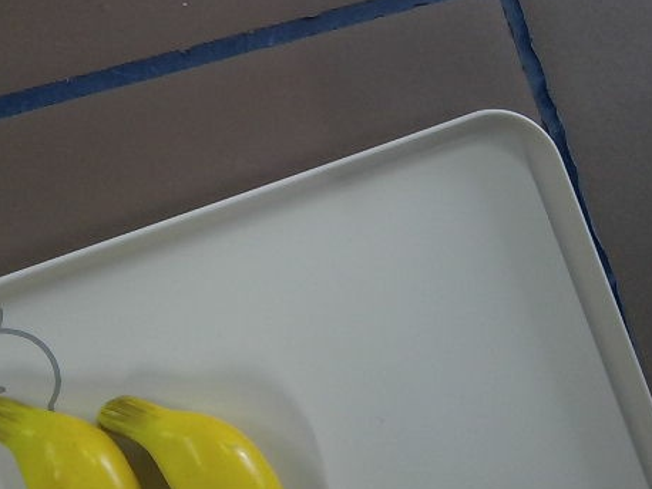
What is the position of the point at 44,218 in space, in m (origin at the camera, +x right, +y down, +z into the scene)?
(-0.124, -0.011, 0.285)

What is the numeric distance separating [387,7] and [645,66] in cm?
14.2

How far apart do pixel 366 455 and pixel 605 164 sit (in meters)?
0.189

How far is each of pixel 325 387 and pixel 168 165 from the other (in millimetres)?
124

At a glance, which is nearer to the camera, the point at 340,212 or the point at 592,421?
the point at 340,212

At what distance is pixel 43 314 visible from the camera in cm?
28.1

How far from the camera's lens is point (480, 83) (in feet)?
1.093

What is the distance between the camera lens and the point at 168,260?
29.4 centimetres

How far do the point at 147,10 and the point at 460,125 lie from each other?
0.157 metres

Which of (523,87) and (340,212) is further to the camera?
(523,87)

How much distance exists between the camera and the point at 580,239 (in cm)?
33.0

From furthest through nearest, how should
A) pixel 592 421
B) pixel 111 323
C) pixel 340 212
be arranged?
pixel 592 421, pixel 340 212, pixel 111 323

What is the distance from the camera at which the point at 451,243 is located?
12.74 inches

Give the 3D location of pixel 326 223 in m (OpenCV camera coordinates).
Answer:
(0.000, -0.010, 0.311)

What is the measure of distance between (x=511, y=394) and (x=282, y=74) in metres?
0.188

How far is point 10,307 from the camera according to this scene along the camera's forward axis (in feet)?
0.913

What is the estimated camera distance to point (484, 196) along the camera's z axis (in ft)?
1.077

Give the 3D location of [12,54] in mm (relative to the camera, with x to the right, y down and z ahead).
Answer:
(-140, -85, 285)

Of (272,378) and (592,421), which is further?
(592,421)

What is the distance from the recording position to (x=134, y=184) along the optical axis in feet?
0.965

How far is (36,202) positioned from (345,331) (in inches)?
5.94

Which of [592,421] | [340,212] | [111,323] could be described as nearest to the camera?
[111,323]

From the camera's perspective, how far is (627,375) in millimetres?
332
